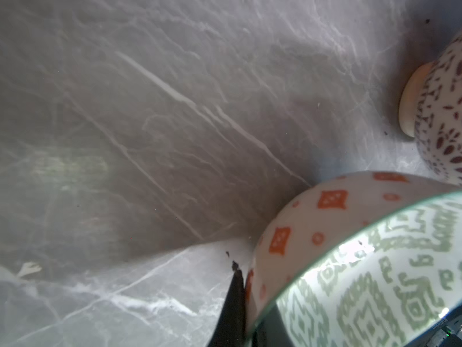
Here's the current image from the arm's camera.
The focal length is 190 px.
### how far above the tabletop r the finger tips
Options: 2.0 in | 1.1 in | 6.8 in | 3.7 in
1.1 in

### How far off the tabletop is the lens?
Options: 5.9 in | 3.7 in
3.7 in

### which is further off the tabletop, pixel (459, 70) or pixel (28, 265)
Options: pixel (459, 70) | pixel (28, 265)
pixel (459, 70)

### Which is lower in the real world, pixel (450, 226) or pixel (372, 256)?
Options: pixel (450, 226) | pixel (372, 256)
pixel (372, 256)

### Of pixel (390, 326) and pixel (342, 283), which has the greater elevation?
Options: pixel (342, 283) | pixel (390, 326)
pixel (390, 326)

